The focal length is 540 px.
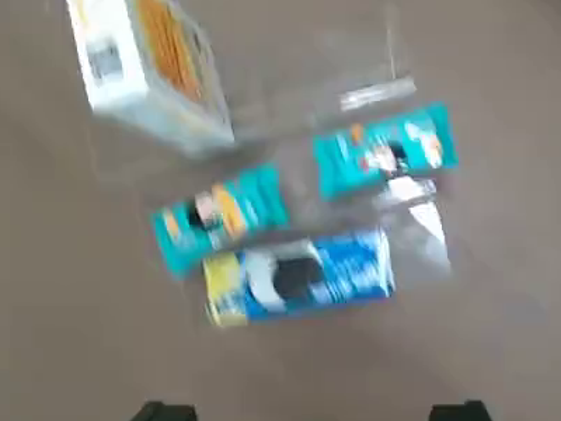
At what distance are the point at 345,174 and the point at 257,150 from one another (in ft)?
0.58

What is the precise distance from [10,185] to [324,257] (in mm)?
411

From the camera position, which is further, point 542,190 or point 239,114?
point 239,114

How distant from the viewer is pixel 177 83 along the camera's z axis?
37.5 centimetres

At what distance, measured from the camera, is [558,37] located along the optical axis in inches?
21.90

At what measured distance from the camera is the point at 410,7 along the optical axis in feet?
1.96

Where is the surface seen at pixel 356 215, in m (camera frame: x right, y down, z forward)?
(0.085, 0.006, 0.590)

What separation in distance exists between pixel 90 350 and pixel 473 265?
0.45 meters

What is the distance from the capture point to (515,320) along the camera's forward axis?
21.52 inches

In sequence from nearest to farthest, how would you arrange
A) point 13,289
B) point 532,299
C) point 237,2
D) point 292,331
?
point 532,299 → point 292,331 → point 237,2 → point 13,289

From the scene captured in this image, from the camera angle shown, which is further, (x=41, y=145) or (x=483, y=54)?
(x=41, y=145)

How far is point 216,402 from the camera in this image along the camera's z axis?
61.8 centimetres

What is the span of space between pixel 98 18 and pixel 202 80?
10.6cm

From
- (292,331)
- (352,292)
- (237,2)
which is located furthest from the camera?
(237,2)

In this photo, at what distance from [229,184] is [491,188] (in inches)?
10.97

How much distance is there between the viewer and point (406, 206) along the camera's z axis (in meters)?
0.58

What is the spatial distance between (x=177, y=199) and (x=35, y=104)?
0.21 metres

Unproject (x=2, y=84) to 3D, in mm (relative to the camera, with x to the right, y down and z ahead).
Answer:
(-330, -149, 706)

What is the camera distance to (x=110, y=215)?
2.175ft

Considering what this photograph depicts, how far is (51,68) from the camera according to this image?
27.27 inches

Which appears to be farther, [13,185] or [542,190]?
[13,185]

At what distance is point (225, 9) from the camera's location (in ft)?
2.12

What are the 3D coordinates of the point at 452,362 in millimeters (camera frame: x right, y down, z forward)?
(185, 164, 559)
